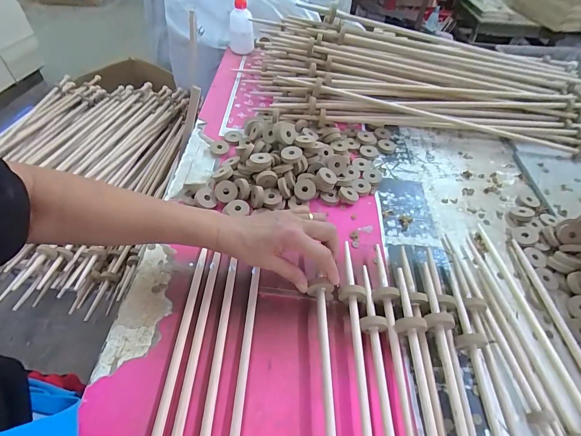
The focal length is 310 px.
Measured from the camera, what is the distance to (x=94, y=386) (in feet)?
1.074

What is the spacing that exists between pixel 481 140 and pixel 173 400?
2.377 ft

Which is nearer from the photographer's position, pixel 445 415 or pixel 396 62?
pixel 445 415

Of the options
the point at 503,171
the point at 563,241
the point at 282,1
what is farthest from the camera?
the point at 282,1

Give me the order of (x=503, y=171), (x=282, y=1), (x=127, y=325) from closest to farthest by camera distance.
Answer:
(x=127, y=325) → (x=503, y=171) → (x=282, y=1)

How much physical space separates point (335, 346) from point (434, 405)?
0.395 ft

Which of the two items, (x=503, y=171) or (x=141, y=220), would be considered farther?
(x=503, y=171)

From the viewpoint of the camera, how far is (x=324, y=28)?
646mm

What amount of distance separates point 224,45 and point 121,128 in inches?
16.06

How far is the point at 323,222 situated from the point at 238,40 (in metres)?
0.689

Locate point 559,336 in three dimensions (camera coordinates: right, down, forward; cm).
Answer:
(35.1, 15.5, 40.7)

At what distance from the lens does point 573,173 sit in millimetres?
610

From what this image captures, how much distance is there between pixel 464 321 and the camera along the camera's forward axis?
38.4 centimetres

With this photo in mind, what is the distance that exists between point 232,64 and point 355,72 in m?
0.311

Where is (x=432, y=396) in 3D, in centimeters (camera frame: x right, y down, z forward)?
(15.6, 19.6, 34.2)

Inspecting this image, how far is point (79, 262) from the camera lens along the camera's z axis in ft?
2.047

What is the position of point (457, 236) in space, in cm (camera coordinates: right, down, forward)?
(26.7, 3.0, 49.7)

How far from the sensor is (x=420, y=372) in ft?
1.153

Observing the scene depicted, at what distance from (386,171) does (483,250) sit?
20.8cm

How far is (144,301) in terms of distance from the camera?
39.3 cm

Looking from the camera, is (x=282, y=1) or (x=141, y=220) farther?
(x=282, y=1)

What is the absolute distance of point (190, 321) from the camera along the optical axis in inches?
14.98

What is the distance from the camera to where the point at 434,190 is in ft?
1.847
